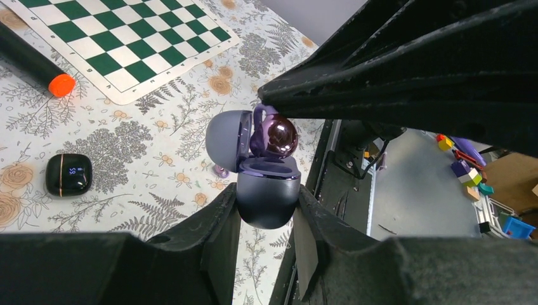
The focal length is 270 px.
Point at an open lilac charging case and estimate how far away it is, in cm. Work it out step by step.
Position in the image: (223, 135)
Edge pixels: (227, 111), (286, 222)
Span in pixels = sqrt((286 - 227)^2 + (222 - 111)^2) = 126 px
Physical span ≈ 5.2 cm
Depth = focal length * physical span / span in pixels = 270 * 5.2 / 126 = 11.1 cm
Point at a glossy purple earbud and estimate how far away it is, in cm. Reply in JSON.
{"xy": [279, 136], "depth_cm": 11.3}
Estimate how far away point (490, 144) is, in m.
0.091
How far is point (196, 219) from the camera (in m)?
0.093
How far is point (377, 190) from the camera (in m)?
0.604
